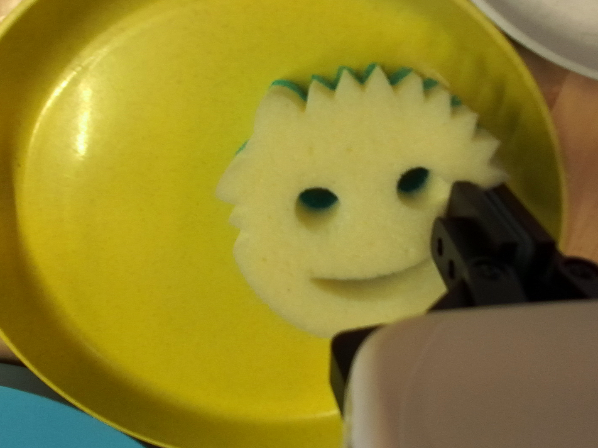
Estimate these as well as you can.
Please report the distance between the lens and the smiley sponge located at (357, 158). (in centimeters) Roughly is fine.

15 cm

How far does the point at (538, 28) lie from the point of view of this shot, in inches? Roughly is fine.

6 in

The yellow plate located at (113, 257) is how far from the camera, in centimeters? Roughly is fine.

21 cm

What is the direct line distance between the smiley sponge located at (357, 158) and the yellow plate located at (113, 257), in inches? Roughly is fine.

5 in

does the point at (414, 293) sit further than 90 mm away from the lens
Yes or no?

yes

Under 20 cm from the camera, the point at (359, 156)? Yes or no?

yes

